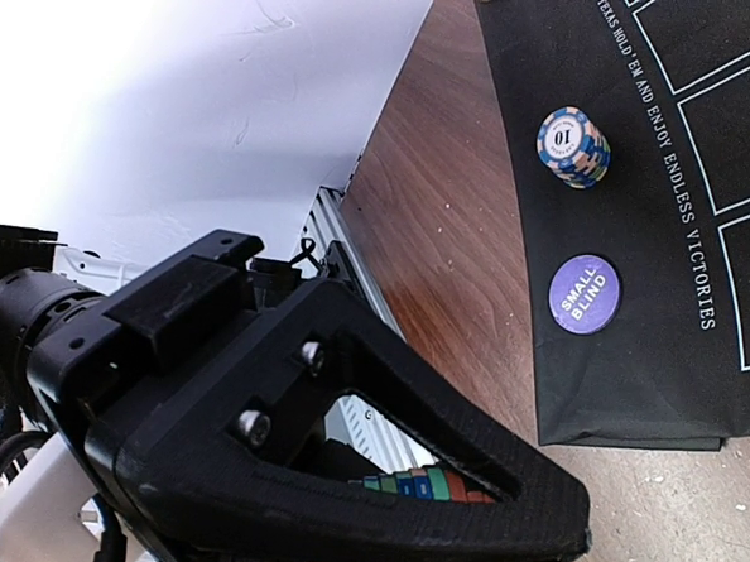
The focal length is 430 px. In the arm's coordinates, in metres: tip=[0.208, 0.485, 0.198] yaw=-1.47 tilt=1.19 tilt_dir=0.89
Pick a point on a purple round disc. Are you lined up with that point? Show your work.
Purple round disc: pixel (583, 294)
Where the gripper would land if lowered vertically: (365, 530)
Offset right in the picture ≈ -0.035 m (measured in the arm's xy plane; from this camera angle, the point appears right of the landing spot)
Offset up in the picture ≈ 0.093 m
Picture right, in the arm's axes = (cos(yaw), sin(yaw)) = (cos(-1.47), sin(-1.47)) = (0.101, -0.995)
Picture up, in the arm's axes = (-sin(yaw), cos(yaw)) = (0.995, 0.101)
Move = offset right · picture right + offset up · picture up = -0.035 · (0.101, -0.995) + 0.093 · (0.995, 0.101) = (0.089, 0.044) m
Target = tip + move = (0.208, 0.485) + (0.089, 0.044) = (0.297, 0.529) m
Distance to move = √(0.089² + 0.044²) = 0.099 m
Lined up (within 0.02 m)? 0.099 ≥ 0.02, so no
